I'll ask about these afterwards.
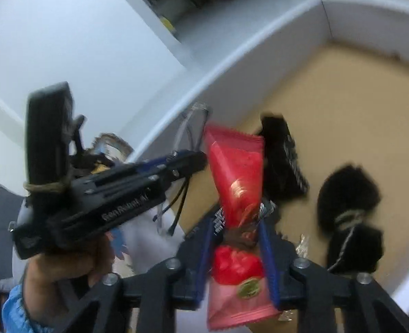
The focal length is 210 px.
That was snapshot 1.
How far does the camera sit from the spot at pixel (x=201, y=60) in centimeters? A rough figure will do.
221 centimetres
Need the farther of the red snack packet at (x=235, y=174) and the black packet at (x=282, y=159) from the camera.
the black packet
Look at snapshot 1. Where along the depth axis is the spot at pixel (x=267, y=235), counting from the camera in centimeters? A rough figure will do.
9 centimetres
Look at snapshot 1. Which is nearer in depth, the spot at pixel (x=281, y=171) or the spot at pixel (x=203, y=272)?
the spot at pixel (x=203, y=272)
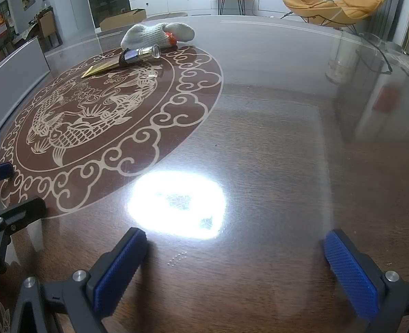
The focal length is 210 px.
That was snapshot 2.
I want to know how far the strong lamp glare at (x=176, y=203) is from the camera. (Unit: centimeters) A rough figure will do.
13 centimetres
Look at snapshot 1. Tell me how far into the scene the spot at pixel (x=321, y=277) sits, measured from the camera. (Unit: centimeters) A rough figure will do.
6 centimetres
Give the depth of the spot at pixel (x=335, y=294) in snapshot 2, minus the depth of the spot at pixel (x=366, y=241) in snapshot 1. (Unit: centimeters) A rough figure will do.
-6 centimetres
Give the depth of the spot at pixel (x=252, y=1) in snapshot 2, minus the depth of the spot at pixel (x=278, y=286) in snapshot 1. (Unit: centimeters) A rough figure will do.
189 centimetres
